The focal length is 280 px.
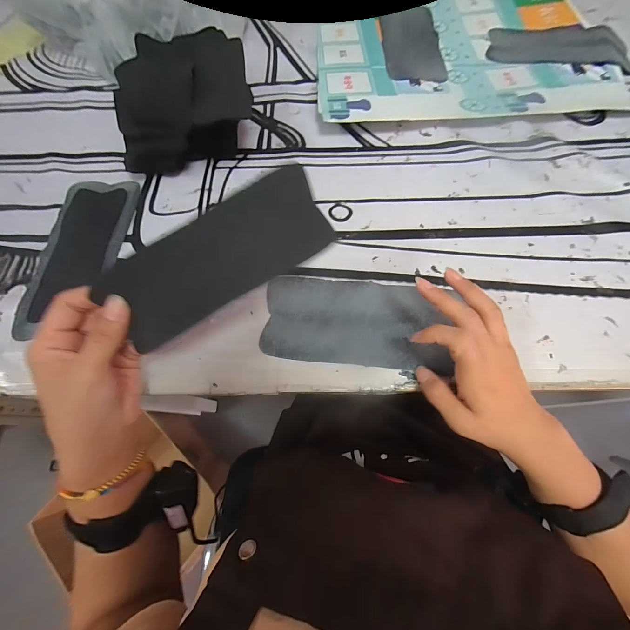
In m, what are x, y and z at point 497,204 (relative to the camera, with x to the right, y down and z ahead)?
(0.237, -0.143, 0.363)

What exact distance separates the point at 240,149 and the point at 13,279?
1.108 feet

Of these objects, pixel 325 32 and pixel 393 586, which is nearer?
pixel 393 586

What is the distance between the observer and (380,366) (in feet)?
0.945

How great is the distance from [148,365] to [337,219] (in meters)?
0.276

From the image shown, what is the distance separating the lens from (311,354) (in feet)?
0.968

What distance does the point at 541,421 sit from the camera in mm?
242

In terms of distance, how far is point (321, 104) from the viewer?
410mm

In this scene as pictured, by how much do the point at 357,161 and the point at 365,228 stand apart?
11.6cm

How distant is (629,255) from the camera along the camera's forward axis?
1.076 feet

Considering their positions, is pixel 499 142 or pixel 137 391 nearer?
pixel 137 391

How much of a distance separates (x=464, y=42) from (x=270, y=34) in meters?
0.340

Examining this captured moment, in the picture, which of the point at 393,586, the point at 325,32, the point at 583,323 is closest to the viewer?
the point at 393,586

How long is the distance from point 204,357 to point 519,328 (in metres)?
0.338

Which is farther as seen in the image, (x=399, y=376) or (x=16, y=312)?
(x=16, y=312)

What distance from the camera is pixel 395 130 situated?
1.367 feet

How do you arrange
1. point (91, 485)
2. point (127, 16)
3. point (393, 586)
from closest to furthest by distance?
point (393, 586)
point (91, 485)
point (127, 16)

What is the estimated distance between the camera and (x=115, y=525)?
24.9 cm

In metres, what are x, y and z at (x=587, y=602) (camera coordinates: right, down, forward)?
(0.155, 0.164, 0.159)

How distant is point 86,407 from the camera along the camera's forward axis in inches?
8.20

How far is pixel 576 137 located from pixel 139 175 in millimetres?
626

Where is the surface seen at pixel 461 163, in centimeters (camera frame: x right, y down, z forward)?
(20.3, -21.0, 38.7)

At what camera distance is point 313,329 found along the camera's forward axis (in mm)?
304
